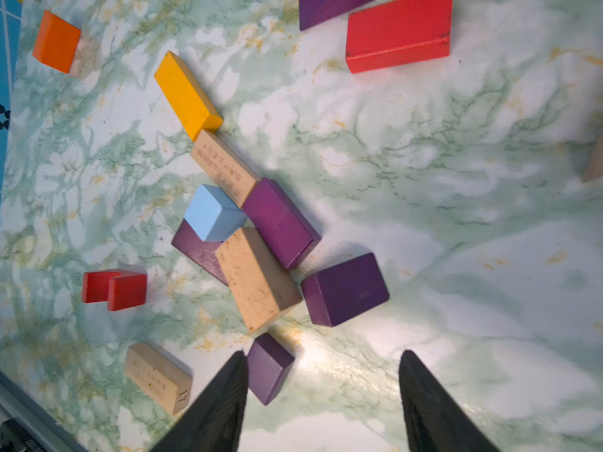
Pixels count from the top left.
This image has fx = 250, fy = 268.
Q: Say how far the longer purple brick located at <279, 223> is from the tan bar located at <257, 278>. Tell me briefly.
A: Straight line: 3.8 cm.
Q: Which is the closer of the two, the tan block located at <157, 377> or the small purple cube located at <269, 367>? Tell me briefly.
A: The small purple cube, by the look of it.
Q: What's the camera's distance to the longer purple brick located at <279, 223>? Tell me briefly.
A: About 17.8 cm from the camera.
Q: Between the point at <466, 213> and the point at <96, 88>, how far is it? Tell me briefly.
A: Somewhere around 43.0 cm.
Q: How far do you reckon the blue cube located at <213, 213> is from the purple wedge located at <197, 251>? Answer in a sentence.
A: I get 4.2 cm.
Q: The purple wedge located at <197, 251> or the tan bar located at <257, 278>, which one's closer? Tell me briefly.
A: The tan bar, it seems.
